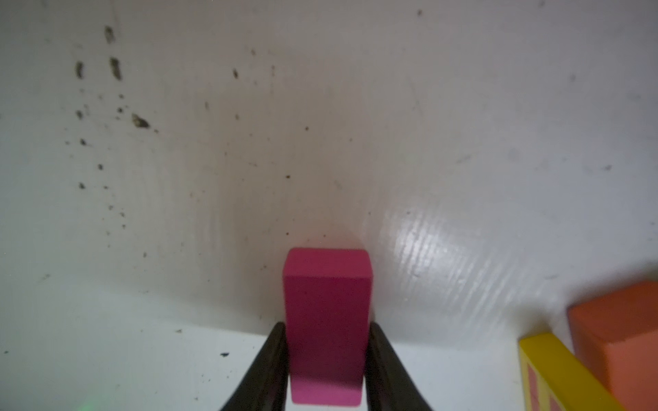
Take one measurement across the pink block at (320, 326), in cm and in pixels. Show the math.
Actual span: about 2.7 cm
Edges: (286, 326), (368, 328)
Span in the image = sqrt((368 - 286)^2 + (328 - 326)^2) = 82 px
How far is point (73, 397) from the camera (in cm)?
11.9
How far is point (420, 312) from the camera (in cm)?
9.3
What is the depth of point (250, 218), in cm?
7.9
